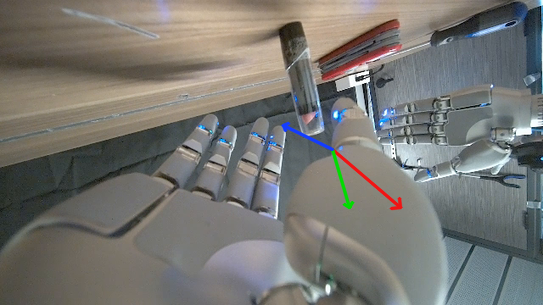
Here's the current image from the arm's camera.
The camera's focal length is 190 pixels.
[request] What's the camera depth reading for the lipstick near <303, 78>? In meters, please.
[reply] Somewhere near 0.142 meters.
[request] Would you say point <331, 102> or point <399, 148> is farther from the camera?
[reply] That would be point <399, 148>.
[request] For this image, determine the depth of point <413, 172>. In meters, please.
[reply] The camera is 1.808 meters from point <413, 172>.
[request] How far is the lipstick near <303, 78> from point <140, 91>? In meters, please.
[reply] About 0.155 meters.
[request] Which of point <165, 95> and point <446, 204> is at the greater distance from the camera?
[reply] Point <446, 204>, I'd say.
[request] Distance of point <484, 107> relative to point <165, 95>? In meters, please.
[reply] approx 0.457 meters
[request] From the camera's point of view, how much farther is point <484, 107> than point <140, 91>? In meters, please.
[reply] Point <484, 107> sits 0.107 meters further back.
